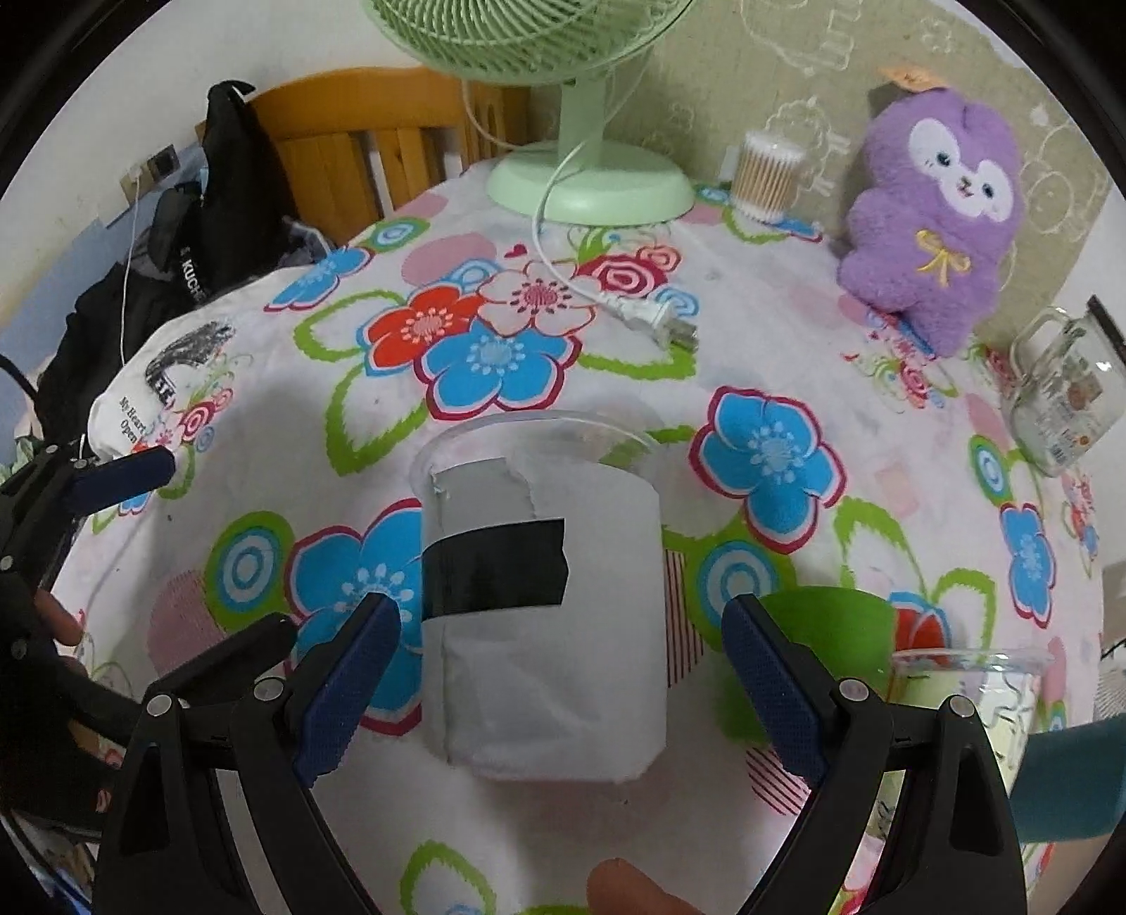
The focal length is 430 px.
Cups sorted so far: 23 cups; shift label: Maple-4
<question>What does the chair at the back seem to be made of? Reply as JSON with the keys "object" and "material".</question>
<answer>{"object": "chair", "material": "wood"}</answer>
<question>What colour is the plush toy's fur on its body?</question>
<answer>Purple</answer>
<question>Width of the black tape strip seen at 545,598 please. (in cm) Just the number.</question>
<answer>1.7</answer>
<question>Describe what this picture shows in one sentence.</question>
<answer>A gripper reaches toward a white-wrapped container on a table with a flowery cloth, with a fan, a plush toy and other household items around it.</answer>
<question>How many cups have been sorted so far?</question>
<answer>23 cups</answer>
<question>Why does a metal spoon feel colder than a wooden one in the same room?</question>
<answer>Metal conducts heat away from your hand faster than wood does.</answer>
